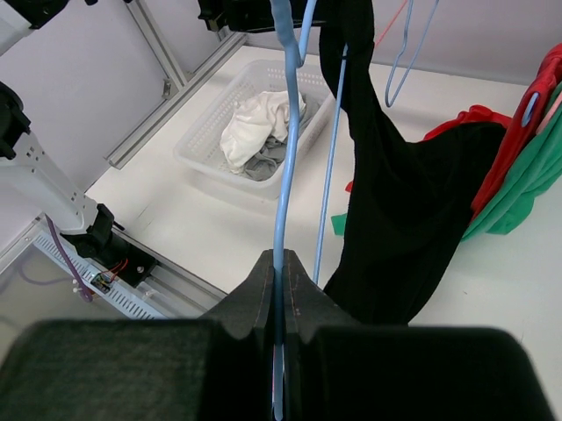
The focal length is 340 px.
| camera-to-spot at (98, 38) distance | 0.816 m. |
| the spot at (35, 232) distance to camera | 0.828 m. |
| the spot at (311, 263) distance from viewpoint | 0.628 m. |
| the spot at (431, 335) observed depth | 0.032 m. |
| lens-to-spot at (409, 132) distance | 0.751 m. |
